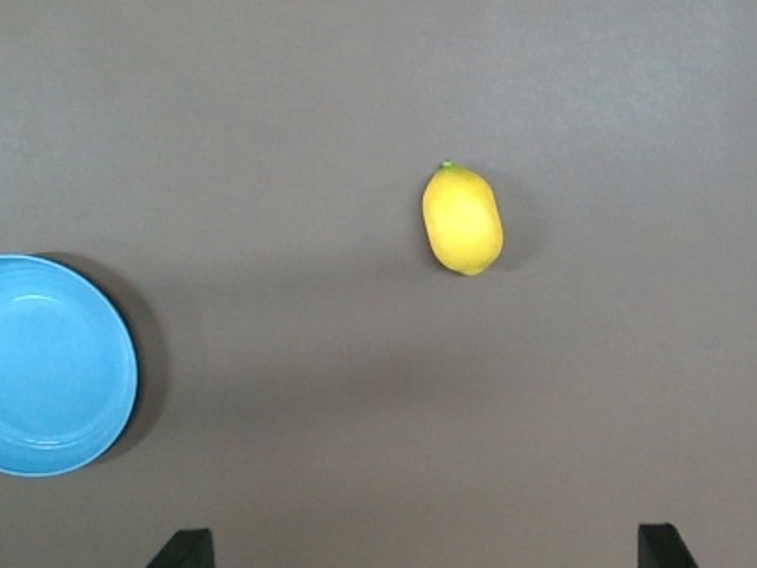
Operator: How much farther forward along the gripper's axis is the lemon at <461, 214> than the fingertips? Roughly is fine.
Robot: Approximately 40 centimeters
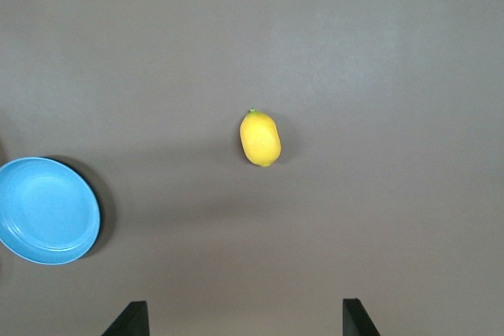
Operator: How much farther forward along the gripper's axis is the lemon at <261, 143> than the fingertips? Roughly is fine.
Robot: Approximately 35 centimeters
